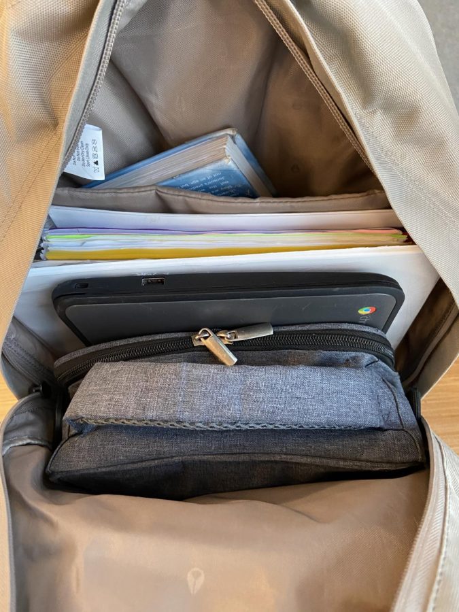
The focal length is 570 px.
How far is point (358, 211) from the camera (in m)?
0.435
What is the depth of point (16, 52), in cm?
35.0
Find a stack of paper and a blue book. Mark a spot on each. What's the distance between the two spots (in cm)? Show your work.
Stack of paper: pixel (202, 241), depth ≈ 43.3 cm
Blue book: pixel (198, 169), depth ≈ 45.6 cm
Offset in the image plane ≈ 6.1 cm
Depth offset = 45.6 - 43.3 = 2.3 cm
Total distance = √(offset in the image plane² + depth offset²) = √(6.1² + 2.3²) = 6.5 cm
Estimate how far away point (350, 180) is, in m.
0.490
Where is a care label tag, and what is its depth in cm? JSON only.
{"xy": [88, 155], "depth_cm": 43.5}
